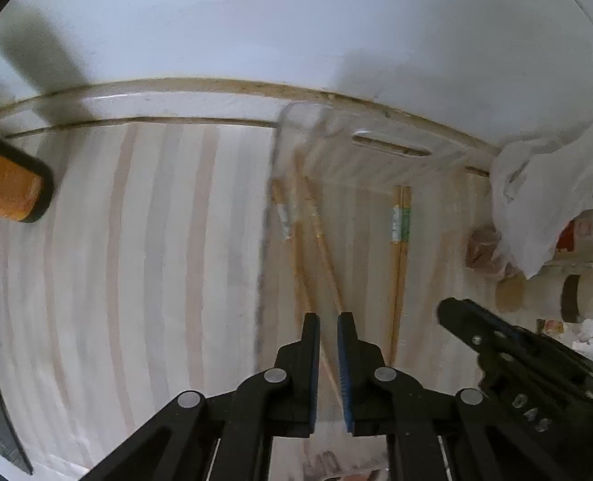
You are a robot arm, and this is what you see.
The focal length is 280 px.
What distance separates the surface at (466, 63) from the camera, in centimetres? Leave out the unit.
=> 13.9
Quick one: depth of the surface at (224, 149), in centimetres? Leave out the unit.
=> 23.3
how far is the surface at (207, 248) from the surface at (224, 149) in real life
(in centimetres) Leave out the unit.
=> 8.8
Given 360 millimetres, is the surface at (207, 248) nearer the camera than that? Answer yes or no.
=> yes
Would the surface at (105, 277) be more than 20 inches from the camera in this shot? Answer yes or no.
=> no
